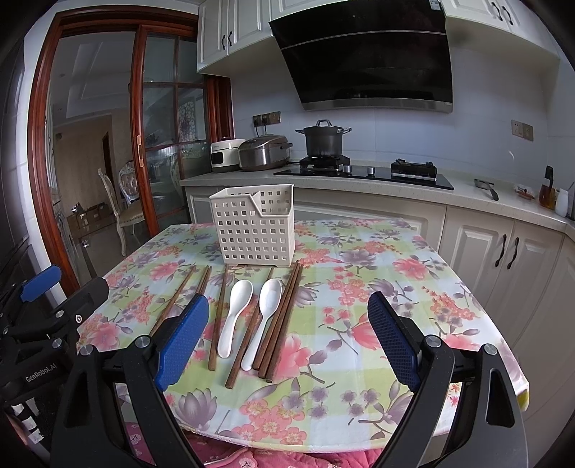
<question>What distance separates the bench at pixel (413, 288) from the camera?</question>
<answer>Roughly 33.6 cm</answer>
<question>For this image, is the camera closer to the basket at pixel (255, 226) or not, when compared with the spot at pixel (222, 163)? Answer yes or no.</question>
<answer>Yes</answer>
<question>Depth of the spot at pixel (350, 142) from the viewer?</question>
<answer>Roughly 126.5 cm</answer>
<question>Say the depth of the spot at pixel (117, 222).</question>
<answer>Roughly 205.2 cm</answer>
<question>Seen from the camera, which is farther off, the spot at pixel (209, 221) or the spot at pixel (398, 142)?</question>
<answer>The spot at pixel (209, 221)</answer>
<question>how far away is the spot at pixel (125, 343) from the camera in this shot</question>
<answer>Roughly 24.3 cm</answer>
<question>Can you estimate how far the bench at pixel (413, 288) is from the basket at pixel (255, 226)?</question>
<answer>Roughly 30.6 cm</answer>
